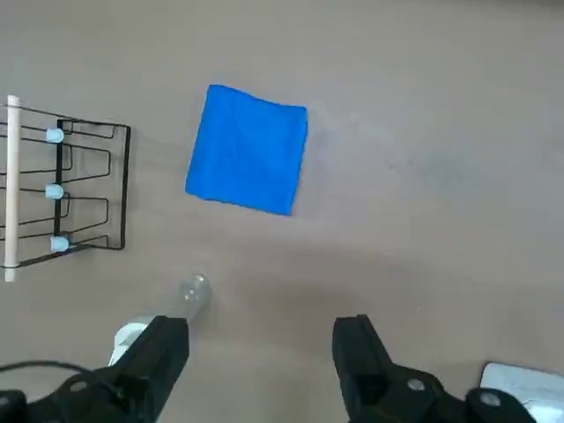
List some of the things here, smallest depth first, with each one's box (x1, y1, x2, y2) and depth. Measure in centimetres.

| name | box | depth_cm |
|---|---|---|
| white plastic object | [50, 236, 70, 252] | 43.6 |
| white plastic object | [4, 95, 21, 282] | 44.3 |
| white plastic object | [45, 183, 64, 200] | 45.7 |
| white plastic object | [480, 363, 564, 423] | 51.2 |
| white plastic object | [109, 274, 212, 366] | 56.9 |
| blue cloth | [185, 85, 308, 215] | 57.8 |
| black wire rack | [16, 106, 131, 268] | 60.5 |

